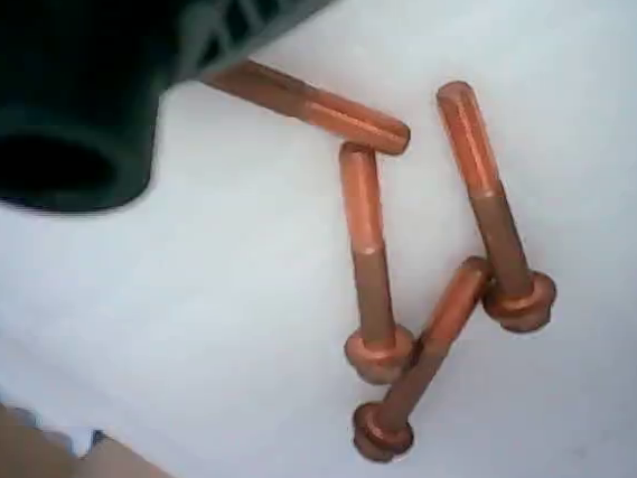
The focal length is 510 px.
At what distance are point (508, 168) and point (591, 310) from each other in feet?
0.181

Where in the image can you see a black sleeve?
(54,132)

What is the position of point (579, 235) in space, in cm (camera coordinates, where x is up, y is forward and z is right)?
(0.1, 15.8, 8.1)

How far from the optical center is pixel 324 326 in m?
0.167

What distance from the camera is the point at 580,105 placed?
14.7 centimetres

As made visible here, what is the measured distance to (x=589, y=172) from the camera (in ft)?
0.501

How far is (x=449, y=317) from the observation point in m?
0.150

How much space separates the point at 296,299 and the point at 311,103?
63mm

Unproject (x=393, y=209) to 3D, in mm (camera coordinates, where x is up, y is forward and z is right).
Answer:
(9, 156, 23)

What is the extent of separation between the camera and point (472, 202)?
14.4cm

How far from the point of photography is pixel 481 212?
5.64 inches

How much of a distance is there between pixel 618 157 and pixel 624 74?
24 mm

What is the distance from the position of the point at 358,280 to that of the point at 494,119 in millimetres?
62

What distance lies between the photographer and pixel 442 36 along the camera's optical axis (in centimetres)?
14.1

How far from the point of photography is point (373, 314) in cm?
14.7
